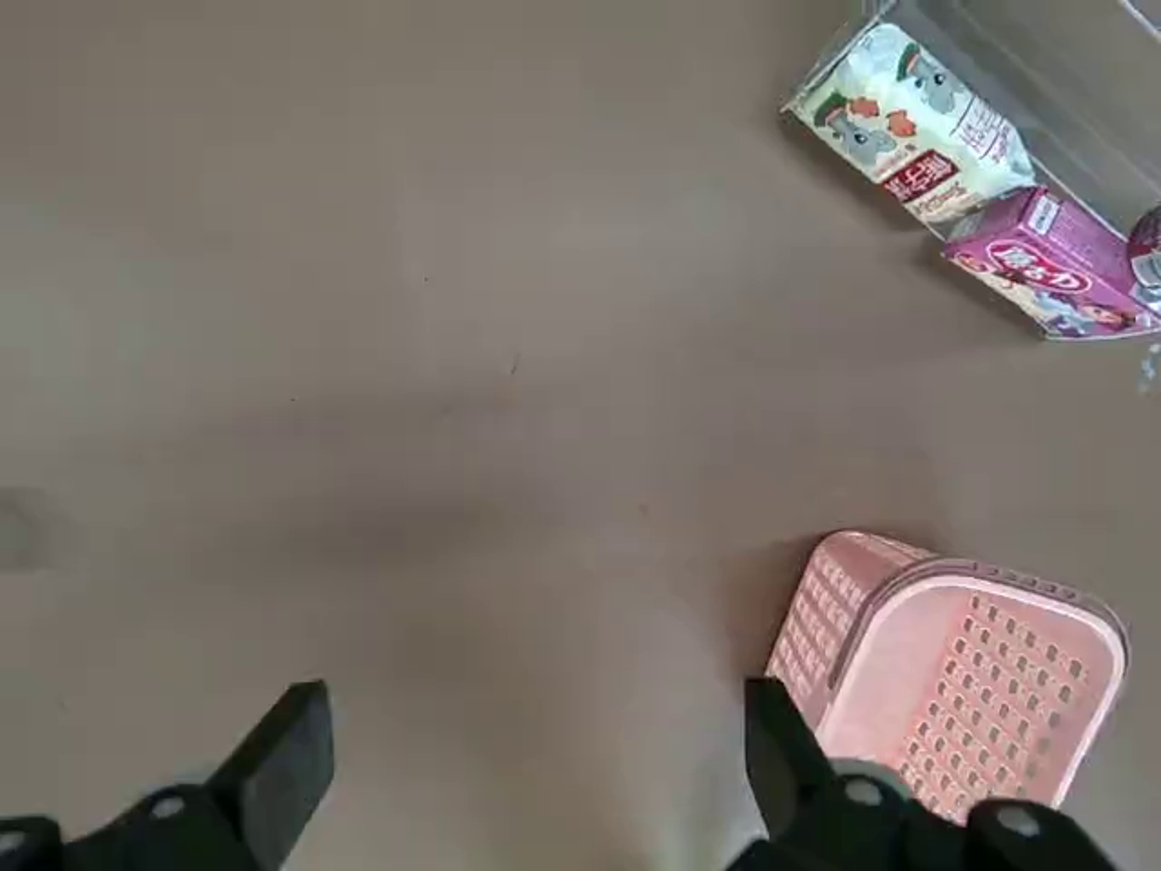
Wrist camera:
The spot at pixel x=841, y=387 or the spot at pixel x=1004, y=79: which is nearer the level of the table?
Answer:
The spot at pixel x=841, y=387
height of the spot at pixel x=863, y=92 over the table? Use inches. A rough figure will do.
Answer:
About 4 inches
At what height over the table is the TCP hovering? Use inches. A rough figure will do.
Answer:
About 18 inches
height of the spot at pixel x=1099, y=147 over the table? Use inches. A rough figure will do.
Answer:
About 4 inches
